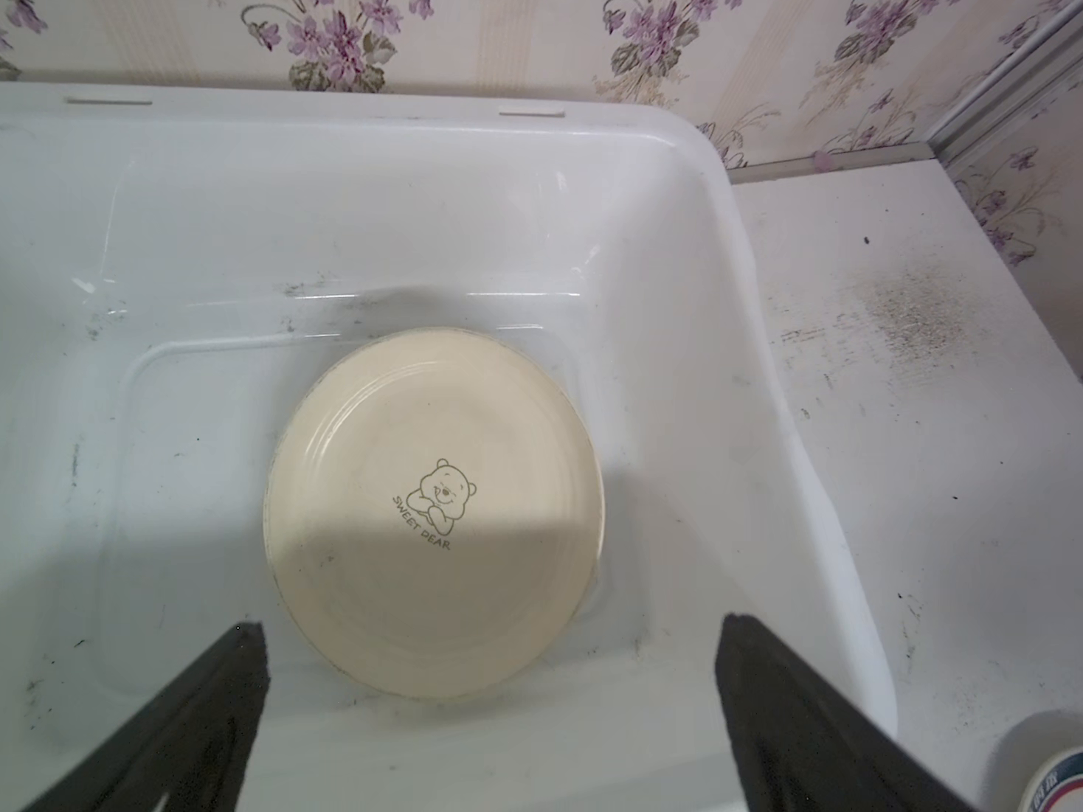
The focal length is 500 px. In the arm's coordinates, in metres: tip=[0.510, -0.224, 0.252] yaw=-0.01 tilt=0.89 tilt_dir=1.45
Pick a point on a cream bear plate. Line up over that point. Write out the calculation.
Cream bear plate: pixel (436, 518)
Where the gripper would land: (449, 613)
Gap right in the picture ~ -0.011 m
Gap up in the picture ~ 0.045 m
Picture right, in the arm's axes = (cos(yaw), sin(yaw)) = (cos(-0.01), sin(-0.01)) = (1.000, -0.010)
Picture up, in the arm's axes = (-sin(yaw), cos(yaw)) = (0.010, 1.000)
Move = gap right * picture right + gap up * picture up = -0.011 * (1.000, -0.010) + 0.045 * (0.010, 1.000) = (-0.011, 0.045) m
Goal = tip + move = (0.510, -0.224) + (-0.011, 0.045) = (0.499, -0.179) m
Distance to move = sqrt((-0.011)**2 + 0.045**2) = 0.046 m
Lined up to begin with (within 0.02 m)? 0.046 >= 0.02, so no
